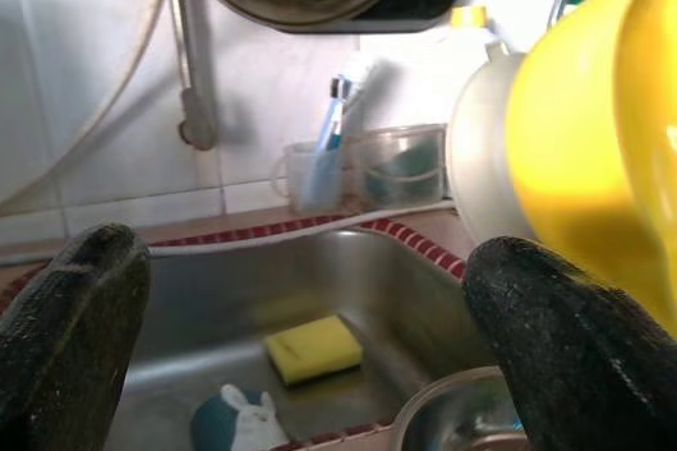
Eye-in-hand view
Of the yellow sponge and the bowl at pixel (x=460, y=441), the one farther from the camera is the yellow sponge.
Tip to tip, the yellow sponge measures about 96 mm.
